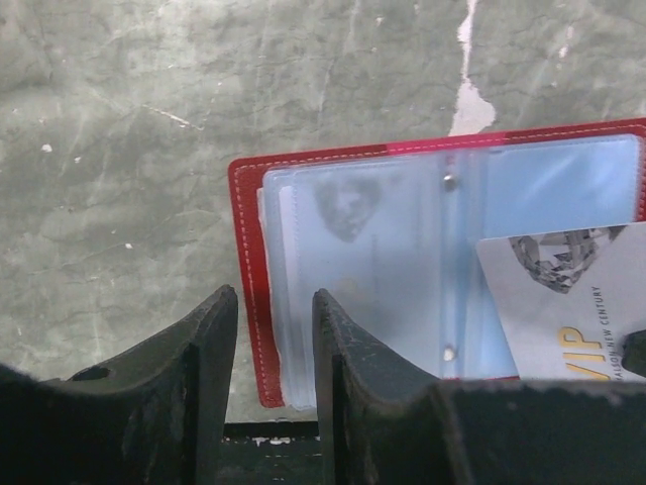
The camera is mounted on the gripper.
Estimate how far the white credit card sits to the left or right of the gripper tips. Report lengths in metres. Roughly is fine.
0.10 to the right
Which side would I find the card holder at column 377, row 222 on relative to my fingers, left or right?
right
